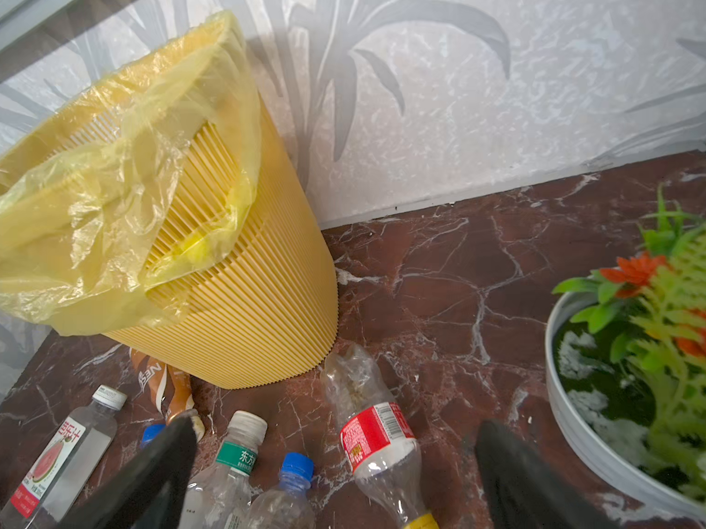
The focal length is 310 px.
> Would tapping the fake plant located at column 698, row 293 from the left move it closer to the middle of the image?
a. no
b. yes
a. no
> If the fake plant switched sides relative to the gripper, would it end up on the camera's right?
a. no
b. yes
a. no
